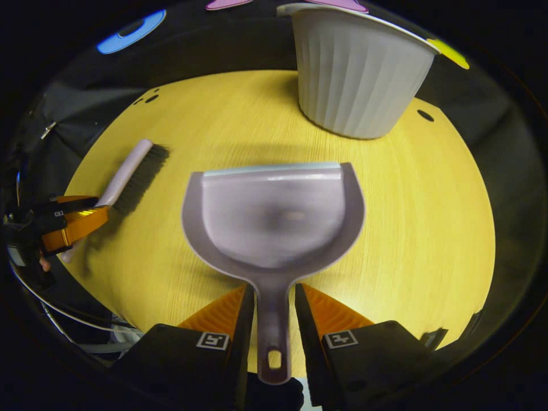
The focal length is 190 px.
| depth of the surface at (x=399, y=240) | 7.7 inches |
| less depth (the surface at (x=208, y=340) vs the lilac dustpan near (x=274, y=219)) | the surface at (x=208, y=340) |
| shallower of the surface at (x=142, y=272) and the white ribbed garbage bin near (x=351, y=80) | the white ribbed garbage bin near (x=351, y=80) |
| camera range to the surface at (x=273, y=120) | 11.9 inches |
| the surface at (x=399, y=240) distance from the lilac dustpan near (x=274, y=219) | 6.6 inches |
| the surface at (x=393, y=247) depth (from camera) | 7.6 inches |
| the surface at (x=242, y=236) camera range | 8.0 inches |
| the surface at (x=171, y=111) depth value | 14.2 inches |
